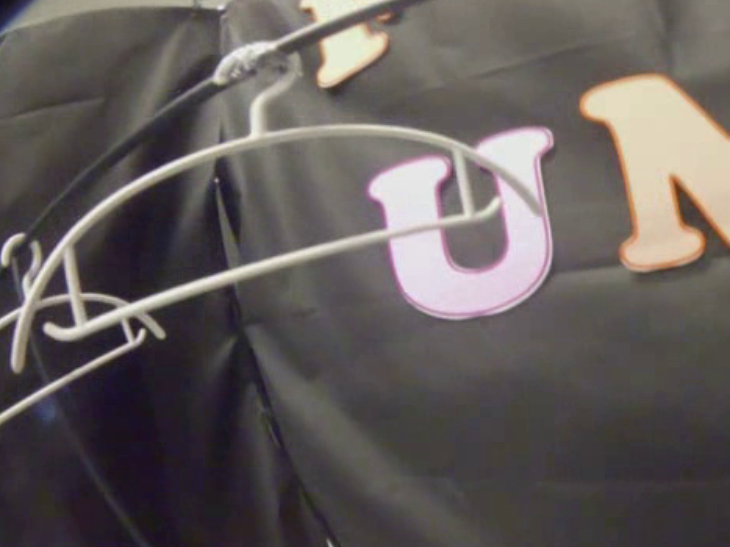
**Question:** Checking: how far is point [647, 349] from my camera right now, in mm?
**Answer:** Close to 576 millimetres.

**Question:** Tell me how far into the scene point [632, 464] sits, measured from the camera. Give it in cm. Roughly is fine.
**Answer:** Somewhere near 60 centimetres.

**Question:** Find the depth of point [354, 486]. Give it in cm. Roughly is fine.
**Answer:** It's about 92 centimetres away.

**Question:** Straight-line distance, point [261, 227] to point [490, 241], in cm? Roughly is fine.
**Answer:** Best guess: 50 centimetres.

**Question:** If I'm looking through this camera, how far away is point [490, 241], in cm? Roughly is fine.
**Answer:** Roughly 71 centimetres from the viewpoint.

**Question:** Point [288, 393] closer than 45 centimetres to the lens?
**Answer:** No.

